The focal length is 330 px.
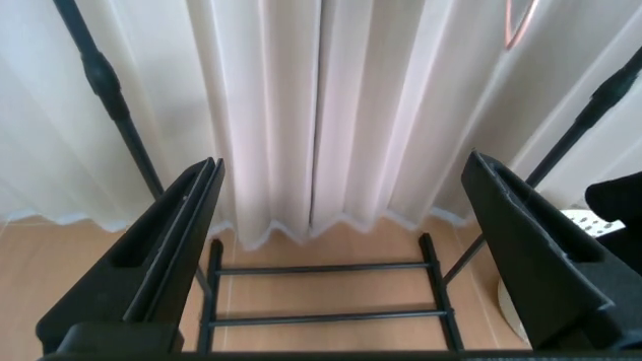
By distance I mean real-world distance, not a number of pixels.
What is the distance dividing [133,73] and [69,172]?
52.1 cm

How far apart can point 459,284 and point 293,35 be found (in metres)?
0.977

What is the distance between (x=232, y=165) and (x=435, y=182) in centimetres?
61.9

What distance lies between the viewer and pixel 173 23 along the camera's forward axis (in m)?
0.616

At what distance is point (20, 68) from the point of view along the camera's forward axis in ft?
2.210

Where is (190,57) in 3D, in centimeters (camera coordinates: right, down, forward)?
(-26.7, -25.3, 67.3)

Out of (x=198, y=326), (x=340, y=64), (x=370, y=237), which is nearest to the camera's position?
(x=340, y=64)

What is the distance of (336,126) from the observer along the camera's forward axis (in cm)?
84.5

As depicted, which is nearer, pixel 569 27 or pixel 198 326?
pixel 569 27

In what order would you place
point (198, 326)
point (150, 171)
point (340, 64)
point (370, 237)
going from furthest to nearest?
point (370, 237) > point (198, 326) > point (340, 64) > point (150, 171)

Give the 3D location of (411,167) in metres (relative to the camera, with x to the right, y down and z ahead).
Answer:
(0.289, -0.041, 1.057)

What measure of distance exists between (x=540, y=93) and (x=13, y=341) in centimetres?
161.5

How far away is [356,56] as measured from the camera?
71.0 cm

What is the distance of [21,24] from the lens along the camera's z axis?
0.608m

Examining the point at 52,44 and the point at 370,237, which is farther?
the point at 370,237

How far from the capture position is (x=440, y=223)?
130.9 centimetres

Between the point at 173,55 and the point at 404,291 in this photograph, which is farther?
the point at 404,291

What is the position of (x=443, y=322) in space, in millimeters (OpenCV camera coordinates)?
(389, 454, 1049)

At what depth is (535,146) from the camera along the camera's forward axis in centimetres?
97.5

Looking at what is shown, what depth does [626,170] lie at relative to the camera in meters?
1.143

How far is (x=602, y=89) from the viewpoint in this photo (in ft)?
1.616

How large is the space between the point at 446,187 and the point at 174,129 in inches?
34.07

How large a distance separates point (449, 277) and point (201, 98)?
0.872m
